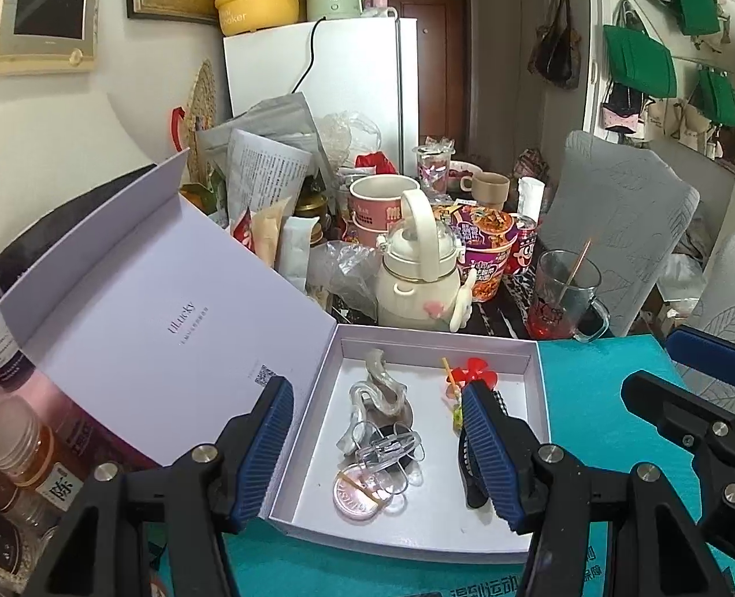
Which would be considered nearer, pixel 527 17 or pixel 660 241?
pixel 660 241

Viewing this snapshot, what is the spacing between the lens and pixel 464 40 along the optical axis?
9.389 ft

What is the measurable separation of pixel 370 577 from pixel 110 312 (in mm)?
298

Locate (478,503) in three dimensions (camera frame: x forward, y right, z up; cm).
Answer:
(26.9, 9.9, -18.4)

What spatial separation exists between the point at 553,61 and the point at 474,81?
5.542 ft

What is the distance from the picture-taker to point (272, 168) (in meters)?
0.456

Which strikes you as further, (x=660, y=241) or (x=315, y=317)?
(x=660, y=241)

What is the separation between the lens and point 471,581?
218 millimetres

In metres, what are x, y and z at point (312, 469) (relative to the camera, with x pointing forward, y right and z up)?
(0.313, -0.053, -0.165)

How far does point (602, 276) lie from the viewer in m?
0.670

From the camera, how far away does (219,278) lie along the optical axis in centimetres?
30.6

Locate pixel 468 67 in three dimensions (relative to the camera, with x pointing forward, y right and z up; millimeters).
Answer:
(3001, 1036, 2385)

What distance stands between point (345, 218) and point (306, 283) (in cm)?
22.7

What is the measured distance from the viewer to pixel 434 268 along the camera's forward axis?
13.62 inches

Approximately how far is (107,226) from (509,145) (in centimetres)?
328.7

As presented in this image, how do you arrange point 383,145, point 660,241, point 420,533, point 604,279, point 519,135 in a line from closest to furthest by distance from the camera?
point 420,533
point 660,241
point 604,279
point 383,145
point 519,135

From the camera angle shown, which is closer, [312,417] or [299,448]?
[299,448]

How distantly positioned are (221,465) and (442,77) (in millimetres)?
3952

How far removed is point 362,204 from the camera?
41.2 centimetres

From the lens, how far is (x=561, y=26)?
4.548 feet

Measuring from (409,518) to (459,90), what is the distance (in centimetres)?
391.4

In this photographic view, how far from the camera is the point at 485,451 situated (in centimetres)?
8.9

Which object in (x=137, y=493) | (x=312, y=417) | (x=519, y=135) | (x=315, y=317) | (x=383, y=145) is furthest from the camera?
(x=519, y=135)
